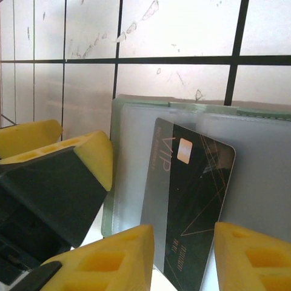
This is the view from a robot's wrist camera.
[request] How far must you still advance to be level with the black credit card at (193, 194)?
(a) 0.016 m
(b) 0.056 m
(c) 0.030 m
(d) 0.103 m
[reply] (c) 0.030 m
